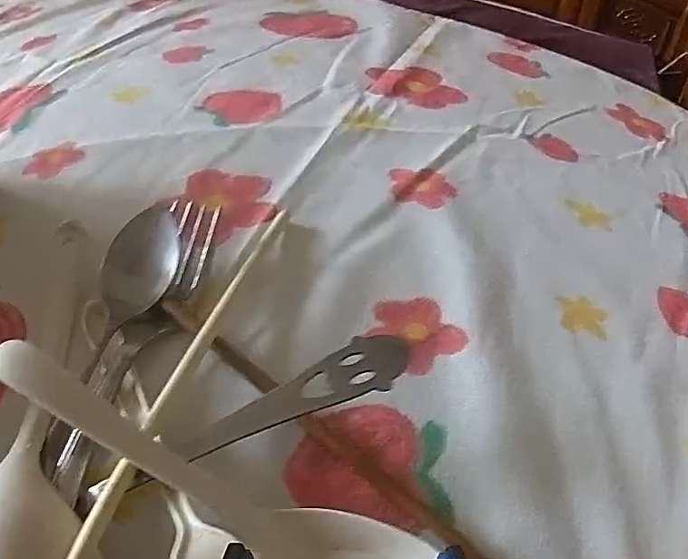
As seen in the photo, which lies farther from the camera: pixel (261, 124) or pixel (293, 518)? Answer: Pixel (261, 124).
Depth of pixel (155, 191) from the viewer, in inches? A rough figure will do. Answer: 10 inches.
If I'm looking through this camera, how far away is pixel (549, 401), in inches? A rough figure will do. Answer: 8 inches.
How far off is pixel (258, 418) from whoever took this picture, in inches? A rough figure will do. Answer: 6 inches.
